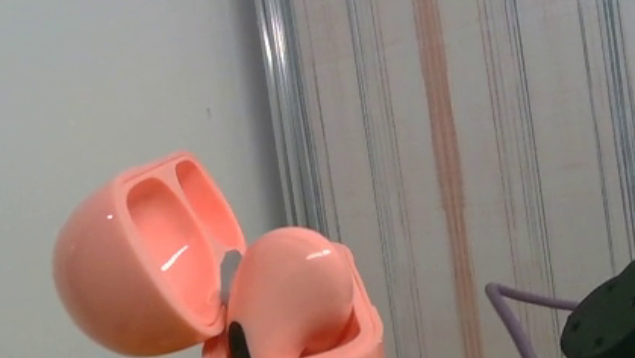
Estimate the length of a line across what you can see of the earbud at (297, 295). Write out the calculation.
Actual size ≈ 1.4 cm
Opposite edges: (229, 295), (352, 295)
Size in pixels = 352 − 229 = 123 px
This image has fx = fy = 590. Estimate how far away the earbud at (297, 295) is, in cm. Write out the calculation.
Depth = focal length × actual size ÷ size in pixels = 590 × 1.4 ÷ 123 = 6.7 cm
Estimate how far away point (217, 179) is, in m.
0.902
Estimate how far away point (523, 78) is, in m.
0.765
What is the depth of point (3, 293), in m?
0.624
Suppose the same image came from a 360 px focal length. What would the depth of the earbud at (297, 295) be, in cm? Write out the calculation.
Depth = focal length × actual size ÷ size in pixels = 360 × 1.4 ÷ 123 = 4.1 cm
